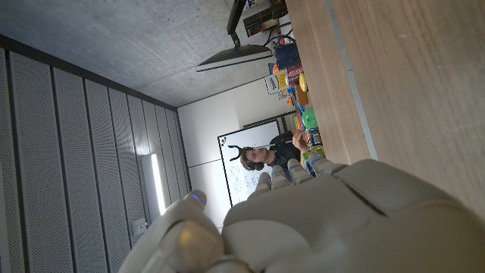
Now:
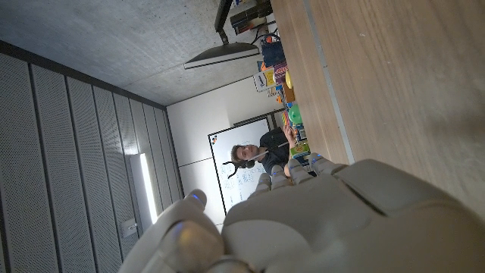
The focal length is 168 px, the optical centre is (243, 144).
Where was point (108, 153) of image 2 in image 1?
[121, 153]
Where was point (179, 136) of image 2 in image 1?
[189, 138]
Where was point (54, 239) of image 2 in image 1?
[69, 235]
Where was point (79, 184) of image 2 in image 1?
[94, 183]
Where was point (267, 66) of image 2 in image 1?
[279, 68]
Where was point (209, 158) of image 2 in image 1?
[218, 159]
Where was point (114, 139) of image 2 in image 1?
[127, 139]
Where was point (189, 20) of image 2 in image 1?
[202, 23]
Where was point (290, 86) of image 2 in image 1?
[304, 89]
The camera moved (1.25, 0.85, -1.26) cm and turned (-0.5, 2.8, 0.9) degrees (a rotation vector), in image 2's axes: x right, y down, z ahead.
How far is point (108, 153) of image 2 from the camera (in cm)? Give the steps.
Match in image 1: (121, 153)
Lens distortion: small
Without the rotation = (121, 153) rotated by (0.5, -2.8, -0.9) degrees = (108, 154)
Disparity in y = 154 - 153 = 1 px, too small to triangulate
Estimated depth ≈ 150.5 cm
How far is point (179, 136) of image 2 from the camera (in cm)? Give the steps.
Match in image 1: (189, 138)
Lens distortion: small
Without the rotation = (189, 138) rotated by (0.5, -2.8, -0.9) degrees = (180, 137)
Disparity in x = 180 - 179 = 1 px, too small to triangulate
Estimated depth ≈ 244.7 cm
